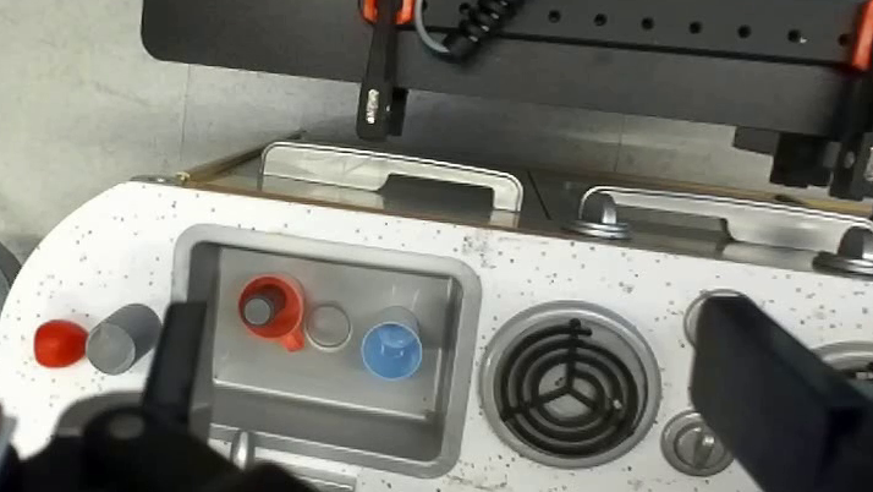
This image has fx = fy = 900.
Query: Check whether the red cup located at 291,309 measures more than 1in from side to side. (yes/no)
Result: yes
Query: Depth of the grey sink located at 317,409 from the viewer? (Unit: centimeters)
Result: 79.7cm
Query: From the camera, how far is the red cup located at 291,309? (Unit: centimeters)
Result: 74.7cm
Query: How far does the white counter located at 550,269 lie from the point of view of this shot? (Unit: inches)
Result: 26.8in
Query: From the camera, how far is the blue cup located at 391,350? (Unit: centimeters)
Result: 71.0cm
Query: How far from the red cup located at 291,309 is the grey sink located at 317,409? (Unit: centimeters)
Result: 10.8cm
